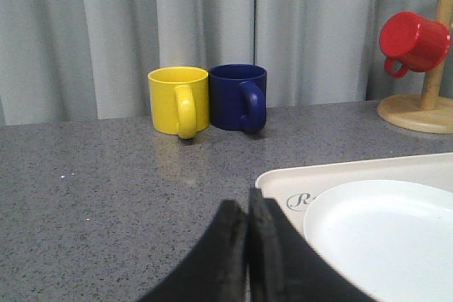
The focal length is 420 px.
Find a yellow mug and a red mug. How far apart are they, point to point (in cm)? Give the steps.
Yellow mug: pixel (178, 88), depth ≈ 57.9 cm
Red mug: pixel (413, 41), depth ≈ 55.4 cm
Difference in the image plane ≈ 31.9 cm
Depth difference = 57.9 − 55.4 = 2.5 cm
Straight-line distance = √(difference in the image plane² + depth difference²) = √(31.9² + 2.5²) = 32.0 cm
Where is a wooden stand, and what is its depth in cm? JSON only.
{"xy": [428, 112], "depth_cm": 66.0}
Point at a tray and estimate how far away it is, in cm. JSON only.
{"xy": [293, 188], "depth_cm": 47.5}
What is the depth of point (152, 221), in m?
0.420
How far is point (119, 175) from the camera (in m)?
0.507
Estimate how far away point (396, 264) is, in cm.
35.8
